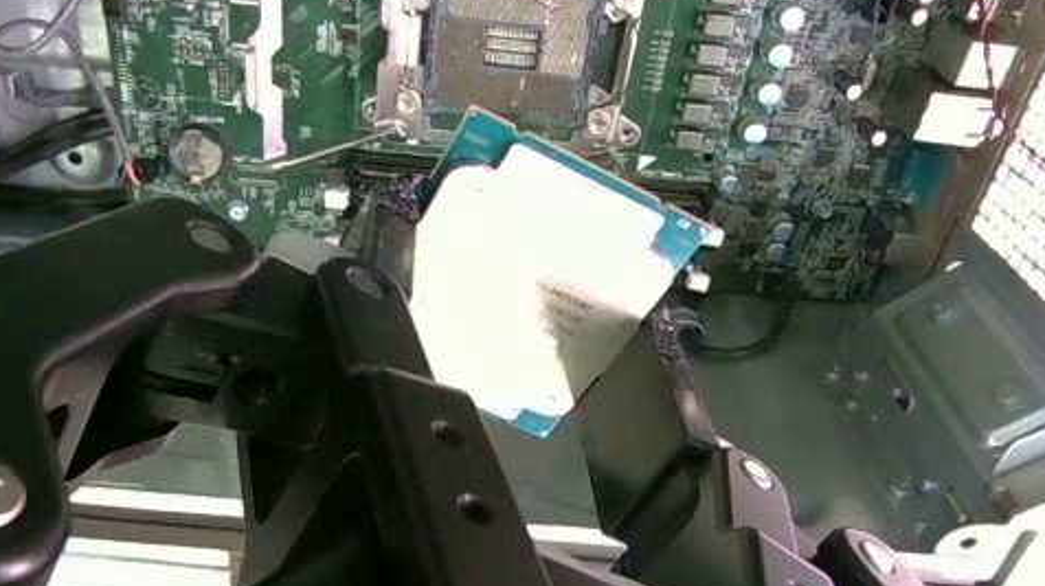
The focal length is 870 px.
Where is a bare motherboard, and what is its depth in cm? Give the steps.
Position in the image: (708, 7)
Edges: (115, 62), (967, 62)
Size in the image = 967 − 115 = 852 px
Real size ≈ 29.1 cm
Distance = focal length × real size ÷ size in the image = 870 × 29.1 ÷ 852 = 29.7 cm
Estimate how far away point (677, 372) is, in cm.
13.8
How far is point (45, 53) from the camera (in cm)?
32.6
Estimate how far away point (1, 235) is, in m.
0.35
